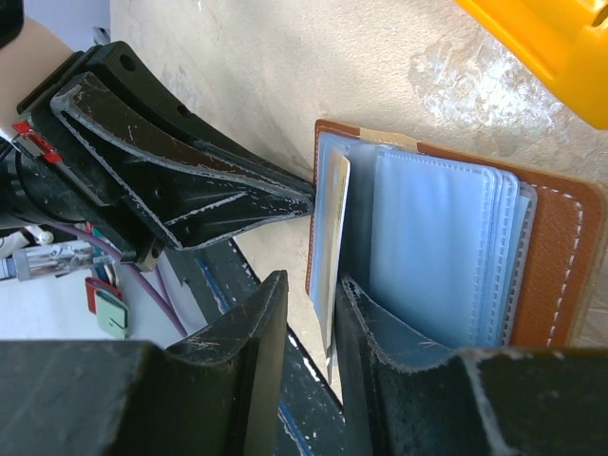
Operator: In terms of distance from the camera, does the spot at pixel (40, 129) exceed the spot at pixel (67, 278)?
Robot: no
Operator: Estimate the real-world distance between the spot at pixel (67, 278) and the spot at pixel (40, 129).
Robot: 296.5cm
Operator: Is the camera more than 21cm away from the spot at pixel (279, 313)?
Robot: no
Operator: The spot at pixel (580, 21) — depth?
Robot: 7.2cm
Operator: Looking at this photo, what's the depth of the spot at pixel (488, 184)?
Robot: 8.9cm
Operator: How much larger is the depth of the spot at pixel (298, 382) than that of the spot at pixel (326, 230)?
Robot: 10.7cm
